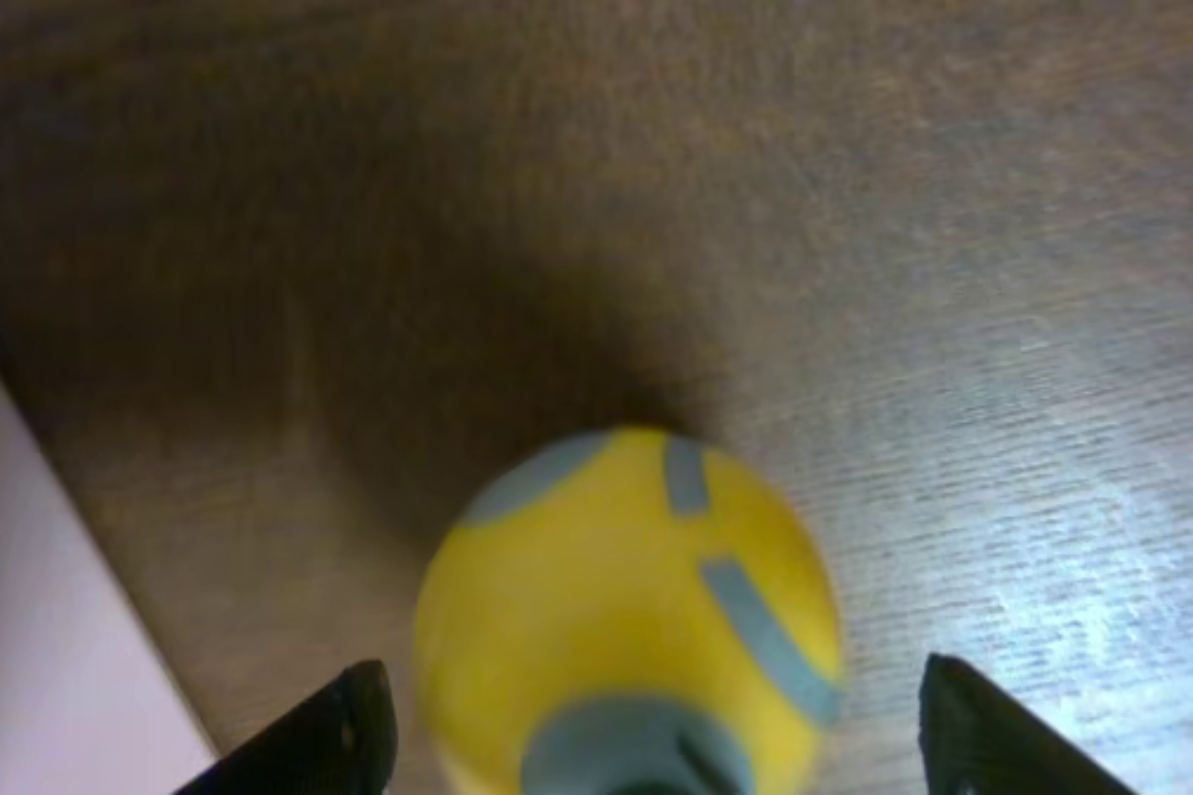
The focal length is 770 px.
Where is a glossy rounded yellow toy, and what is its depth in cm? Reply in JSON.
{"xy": [630, 656], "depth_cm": 7.9}
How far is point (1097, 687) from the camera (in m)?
0.143
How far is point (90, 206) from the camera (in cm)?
11.8
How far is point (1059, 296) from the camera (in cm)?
12.2
